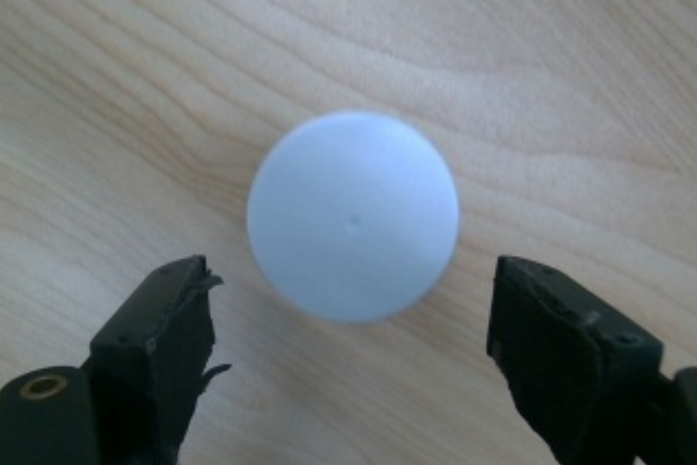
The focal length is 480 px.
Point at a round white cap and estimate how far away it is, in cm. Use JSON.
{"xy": [353, 202], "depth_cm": 8.8}
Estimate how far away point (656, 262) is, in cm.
14.6
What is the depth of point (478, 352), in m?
0.153
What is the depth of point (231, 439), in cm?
16.0
